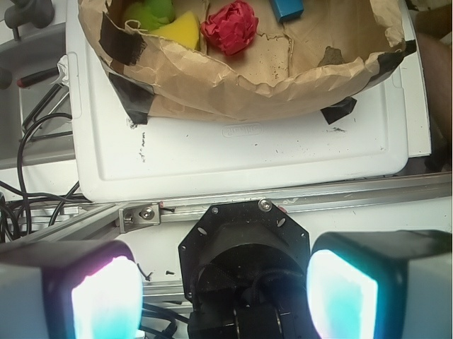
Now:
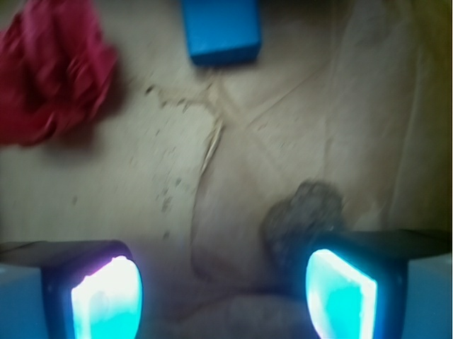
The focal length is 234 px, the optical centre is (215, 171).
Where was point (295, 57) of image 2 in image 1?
[314, 13]
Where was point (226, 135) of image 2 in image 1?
[294, 46]
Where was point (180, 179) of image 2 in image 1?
[279, 66]
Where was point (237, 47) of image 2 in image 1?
[295, 13]
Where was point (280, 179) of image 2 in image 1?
[317, 58]
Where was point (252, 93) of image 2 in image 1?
[301, 29]
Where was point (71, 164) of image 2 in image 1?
[240, 66]
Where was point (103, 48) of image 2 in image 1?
[255, 19]
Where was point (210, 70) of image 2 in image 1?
[284, 23]
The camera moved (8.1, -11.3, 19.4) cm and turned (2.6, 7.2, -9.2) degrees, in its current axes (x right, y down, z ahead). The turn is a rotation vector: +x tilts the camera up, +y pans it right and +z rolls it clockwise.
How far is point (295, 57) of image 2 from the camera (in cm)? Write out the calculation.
In image 1: (314, 13)
Lens distortion: too large to triangulate
Depth by eye ≈ 10.9 cm
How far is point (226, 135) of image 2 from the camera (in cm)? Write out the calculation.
In image 1: (294, 46)
Lens distortion: too large to triangulate
Depth by eye ≈ 11.2 cm
